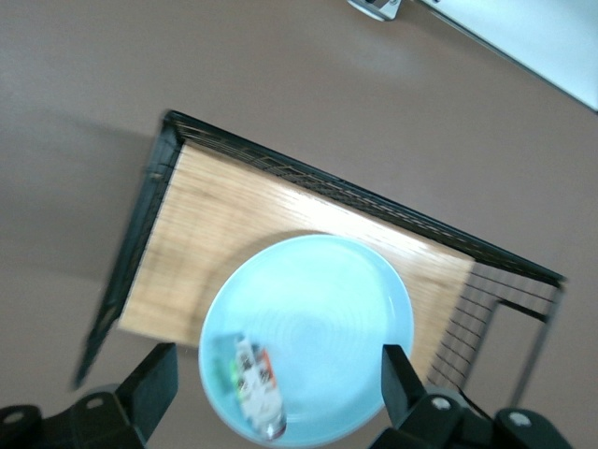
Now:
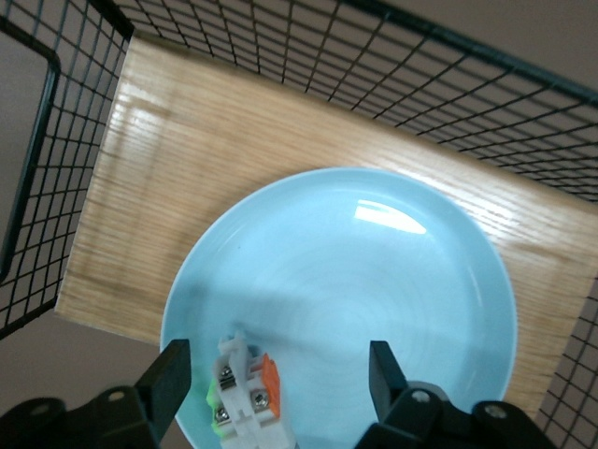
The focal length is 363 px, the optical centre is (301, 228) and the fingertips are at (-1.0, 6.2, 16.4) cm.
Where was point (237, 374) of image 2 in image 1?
[252, 360]
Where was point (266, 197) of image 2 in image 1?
[271, 252]
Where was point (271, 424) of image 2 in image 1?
[270, 391]
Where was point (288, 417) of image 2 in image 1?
[278, 387]
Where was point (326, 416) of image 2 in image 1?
[298, 387]
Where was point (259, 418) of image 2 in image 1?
[264, 388]
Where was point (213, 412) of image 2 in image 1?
[235, 385]
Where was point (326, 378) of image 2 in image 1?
[299, 363]
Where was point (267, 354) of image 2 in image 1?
[264, 348]
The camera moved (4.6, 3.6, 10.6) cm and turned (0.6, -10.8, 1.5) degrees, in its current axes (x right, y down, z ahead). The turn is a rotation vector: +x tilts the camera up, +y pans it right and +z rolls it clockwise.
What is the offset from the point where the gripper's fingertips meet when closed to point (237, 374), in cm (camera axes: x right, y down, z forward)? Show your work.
Match in image 1: (252, 360)
Lens distortion: small
Corrected for the turn = (252, 360) rotated by (-0.6, 10.8, -1.5) degrees = (324, 364)
Disparity in x = 324 - 237 = 87 px
Pixels from centre = 324 - 301 = 23 px
Depth = (focal length * move right - pixels from centre * move ahead) / disparity = (363 * 4.6 - 23 * 10.6) / 87 = (1669.8 - 243.8) / 87 = 1426 / 87 = 16.4 cm
Right of the camera = (x - centre x) * depth / focal length = (237 - 301) * 16.4 / 363 = -2.9 cm
Down from the camera = (y - centre y) * depth / focal length = (374 - 228) * 16.4 / 363 = 6.6 cm
From the fingertips = (right, down, depth) - fingertips = (-2.9, 6.6, 16.4) - (-1.0, 6.2, 16.4) = (-1.9, 0.4, 0.0) cm
Would the fingertips close on that exact spot? yes
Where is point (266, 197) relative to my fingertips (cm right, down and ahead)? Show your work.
Match in image 1: (271, 252)
Lens distortion: small
Corrected for the turn = (271, 252) rotated by (-0.6, 10.8, -1.5) degrees = (340, 256)
Disparity in x = 340 - 266 = 74 px
Pixels from centre = 340 - 301 = 39 px
Depth = (focal length * move right - pixels from centre * move ahead) / disparity = (363 * 4.6 - 39 * 10.6) / 74 = (1669.8 - 413.4) / 74 = 1256.4 / 74 = 17.0 cm
Right of the camera = (x - centre x) * depth / focal length = (266 - 301) * 17.0 / 363 = -1.6 cm
Down from the camera = (y - centre y) * depth / focal length = (197 - 228) * 17.0 / 363 = -1.5 cm
From the fingertips = (right, down, depth) - fingertips = (-1.6, -1.5, 17.0) - (-1.0, 6.2, 16.4) = (-0.6, -7.7, 0.6) cm
Would the fingertips close on that exact spot? no
